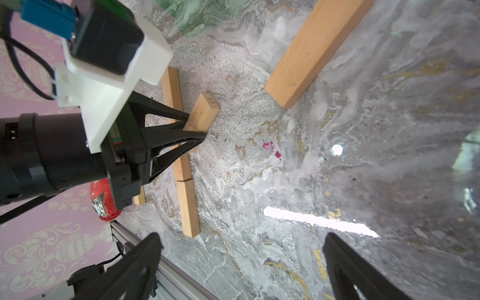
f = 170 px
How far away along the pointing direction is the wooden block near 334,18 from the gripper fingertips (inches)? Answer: The wooden block near 334,18: 2.4in.
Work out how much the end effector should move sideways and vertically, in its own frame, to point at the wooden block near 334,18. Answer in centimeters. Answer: Go 5.5cm right and 10.7cm up.
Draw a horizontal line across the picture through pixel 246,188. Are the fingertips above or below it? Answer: In the picture, the fingertips are below pixel 246,188.
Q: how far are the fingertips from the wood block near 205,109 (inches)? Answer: I estimate 5.3in.
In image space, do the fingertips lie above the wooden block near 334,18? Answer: No.
